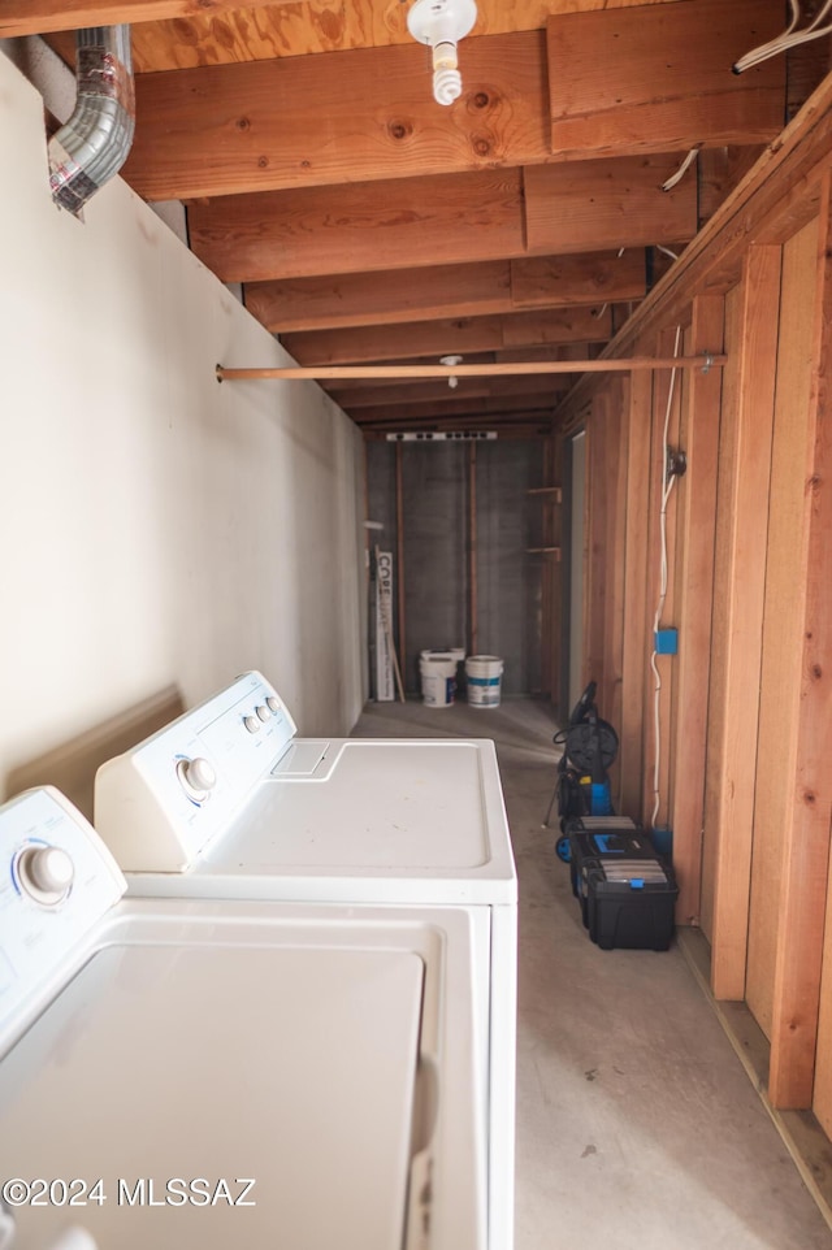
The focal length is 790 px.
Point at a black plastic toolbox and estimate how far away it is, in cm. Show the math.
Location: (622, 884)
Edges: (589, 816), (653, 949)
Span in pixels = √((653 - 589)² + (949 - 816)²) = 148 px
Physical span ≈ 43.9 cm
Distance = focal length · physical span / span in pixels = 790 · 43.9 / 148 = 234.3 cm
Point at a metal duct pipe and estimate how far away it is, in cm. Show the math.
Location: (95, 118)
Edges: (73, 213), (116, 26)
Span in pixels = √((116 - 73)² + (213 - 26)²) = 192 px
Physical span ≈ 33.4 cm
Distance = focal length · physical span / span in pixels = 790 · 33.4 / 192 = 137.4 cm
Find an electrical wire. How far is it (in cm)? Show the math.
Location: (663, 591)
Edges: (650, 825), (676, 331)
Span in pixels = √((676 - 650)² + (825 - 331)²) = 495 px
Physical span ≈ 167.1 cm
Distance = focal length · physical span / span in pixels = 790 · 167.1 / 495 = 266.7 cm
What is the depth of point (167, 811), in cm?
130.4
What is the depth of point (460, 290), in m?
2.60
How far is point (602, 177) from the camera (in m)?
2.07
